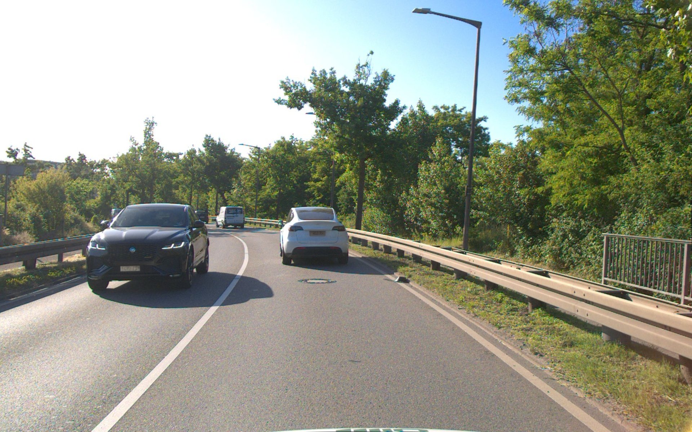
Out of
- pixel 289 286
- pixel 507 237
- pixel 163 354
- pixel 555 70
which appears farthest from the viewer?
pixel 507 237

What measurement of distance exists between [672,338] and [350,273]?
398 inches

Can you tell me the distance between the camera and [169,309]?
9.21 metres

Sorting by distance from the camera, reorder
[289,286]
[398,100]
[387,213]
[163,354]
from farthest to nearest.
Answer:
1. [387,213]
2. [398,100]
3. [289,286]
4. [163,354]

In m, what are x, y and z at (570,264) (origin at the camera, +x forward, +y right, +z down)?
(15.00, 5.64, 1.29)

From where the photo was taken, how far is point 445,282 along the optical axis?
450 inches

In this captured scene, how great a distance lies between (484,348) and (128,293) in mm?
7115

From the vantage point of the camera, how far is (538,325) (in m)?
7.20

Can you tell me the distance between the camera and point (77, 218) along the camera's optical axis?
31.3 metres

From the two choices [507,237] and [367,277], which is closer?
[367,277]

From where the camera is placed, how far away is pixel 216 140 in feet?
242

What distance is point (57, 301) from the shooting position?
9940mm

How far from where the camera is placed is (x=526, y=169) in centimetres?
1891

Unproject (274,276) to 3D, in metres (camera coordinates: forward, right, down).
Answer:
(13.62, -1.80, 1.43)

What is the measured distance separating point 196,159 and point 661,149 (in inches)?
2581

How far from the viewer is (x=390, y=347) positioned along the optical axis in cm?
653

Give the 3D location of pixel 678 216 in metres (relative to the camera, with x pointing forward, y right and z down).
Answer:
(10.96, 6.15, 0.06)

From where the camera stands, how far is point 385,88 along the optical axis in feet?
87.1

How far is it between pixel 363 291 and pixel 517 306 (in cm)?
363

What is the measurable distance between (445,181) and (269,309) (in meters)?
25.1

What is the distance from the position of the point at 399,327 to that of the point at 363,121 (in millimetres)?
18633

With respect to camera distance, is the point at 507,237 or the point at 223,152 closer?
the point at 507,237

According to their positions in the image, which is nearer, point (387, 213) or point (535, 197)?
point (535, 197)
